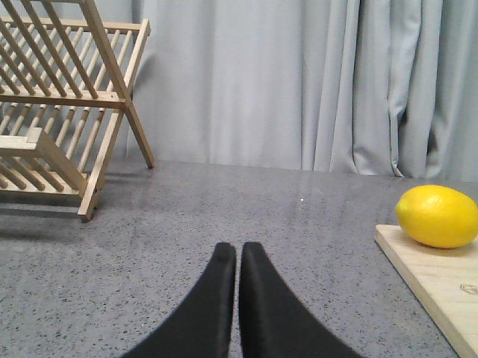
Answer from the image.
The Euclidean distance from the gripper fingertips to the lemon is 12.5 in.
